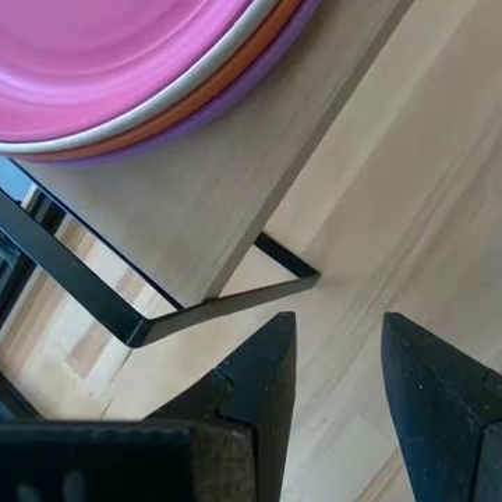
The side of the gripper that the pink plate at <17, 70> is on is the left.
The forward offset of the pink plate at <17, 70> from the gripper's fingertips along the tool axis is 6 cm.
